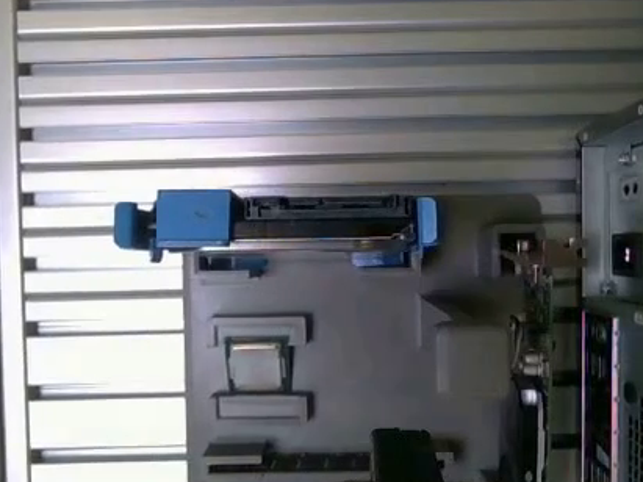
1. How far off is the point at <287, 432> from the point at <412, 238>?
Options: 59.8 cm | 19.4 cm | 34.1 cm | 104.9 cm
19.4 cm
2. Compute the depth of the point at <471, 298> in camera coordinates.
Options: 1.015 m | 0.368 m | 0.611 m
0.368 m
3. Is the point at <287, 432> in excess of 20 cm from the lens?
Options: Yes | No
Yes
